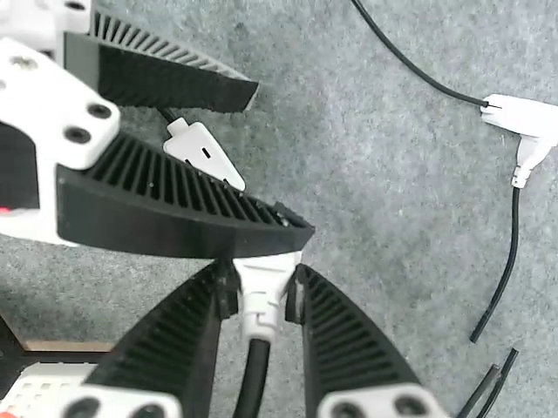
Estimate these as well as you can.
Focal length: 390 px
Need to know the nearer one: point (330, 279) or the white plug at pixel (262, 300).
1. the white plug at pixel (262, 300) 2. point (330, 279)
1

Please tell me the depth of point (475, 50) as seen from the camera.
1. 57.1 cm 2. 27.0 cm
2

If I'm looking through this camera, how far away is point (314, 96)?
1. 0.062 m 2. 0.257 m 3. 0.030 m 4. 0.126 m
2

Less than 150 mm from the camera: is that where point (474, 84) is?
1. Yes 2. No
2

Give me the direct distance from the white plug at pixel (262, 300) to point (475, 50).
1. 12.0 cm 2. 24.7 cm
2

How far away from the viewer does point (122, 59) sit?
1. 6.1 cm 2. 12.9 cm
2

